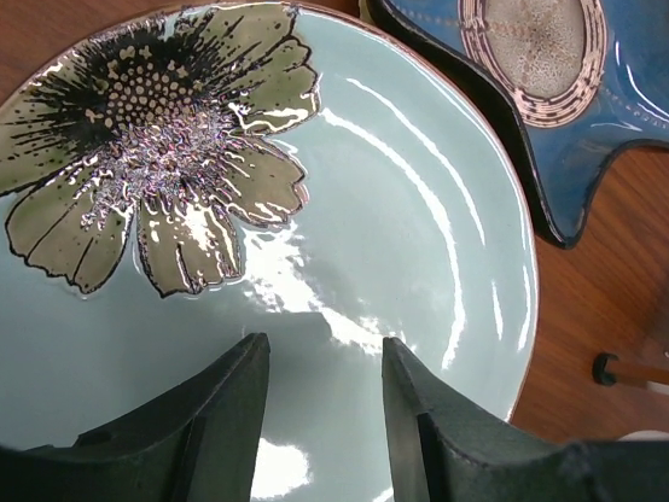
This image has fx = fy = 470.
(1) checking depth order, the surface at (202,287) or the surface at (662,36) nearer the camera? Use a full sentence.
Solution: Checking the surface at (202,287) against the surface at (662,36), the one with less depth is the surface at (202,287).
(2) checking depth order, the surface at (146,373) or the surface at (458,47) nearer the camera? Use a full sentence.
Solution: Checking the surface at (146,373) against the surface at (458,47), the one with less depth is the surface at (146,373).
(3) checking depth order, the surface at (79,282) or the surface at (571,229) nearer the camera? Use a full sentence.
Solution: Checking the surface at (79,282) against the surface at (571,229), the one with less depth is the surface at (79,282).
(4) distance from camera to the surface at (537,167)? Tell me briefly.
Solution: The scene depth at the surface at (537,167) is 22.0 centimetres.
